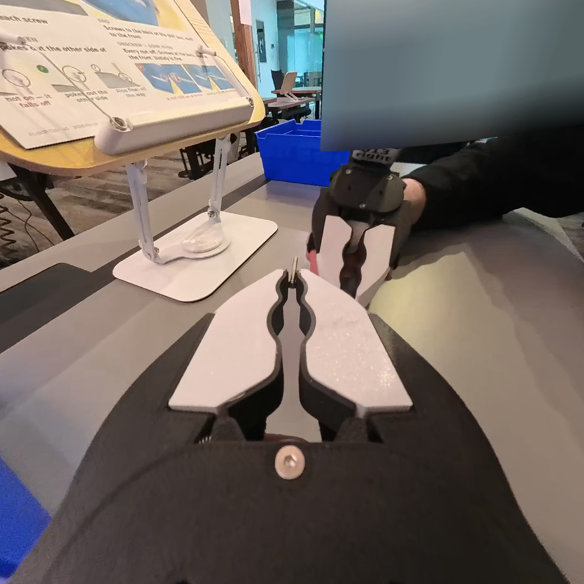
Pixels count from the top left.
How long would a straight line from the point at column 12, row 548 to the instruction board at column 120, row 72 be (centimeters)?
approximately 36.2 cm
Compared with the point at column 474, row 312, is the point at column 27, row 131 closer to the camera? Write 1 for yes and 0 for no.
1
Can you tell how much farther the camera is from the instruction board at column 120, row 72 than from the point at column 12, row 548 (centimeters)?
approximately 9.8 cm
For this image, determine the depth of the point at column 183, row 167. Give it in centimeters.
approximately 346.9 cm
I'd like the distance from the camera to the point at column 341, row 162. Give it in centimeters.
approximately 52.1 cm
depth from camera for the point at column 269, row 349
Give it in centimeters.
approximately 7.9 cm
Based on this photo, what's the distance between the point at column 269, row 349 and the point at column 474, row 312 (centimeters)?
approximately 28.4 cm
